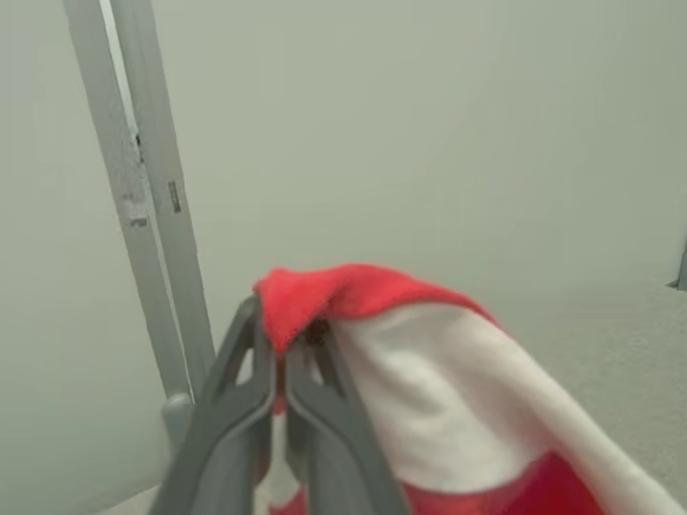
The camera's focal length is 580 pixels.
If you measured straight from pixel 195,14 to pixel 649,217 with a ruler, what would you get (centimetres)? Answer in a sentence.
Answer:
distance from pixel 195,14 to pixel 649,217 is roughly 86.8 centimetres
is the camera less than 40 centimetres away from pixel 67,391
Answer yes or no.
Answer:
No.
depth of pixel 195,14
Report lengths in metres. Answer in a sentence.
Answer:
Relative to the camera, pixel 195,14 sits at a depth of 0.557 metres.
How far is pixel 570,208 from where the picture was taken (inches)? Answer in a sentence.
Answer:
From where the picture was taken, pixel 570,208 is about 38.3 inches away.
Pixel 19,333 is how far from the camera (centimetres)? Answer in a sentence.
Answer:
The range from the camera to pixel 19,333 is 54.7 centimetres.
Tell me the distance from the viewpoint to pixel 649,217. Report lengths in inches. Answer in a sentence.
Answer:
Looking through the camera, pixel 649,217 is about 42.6 inches away.
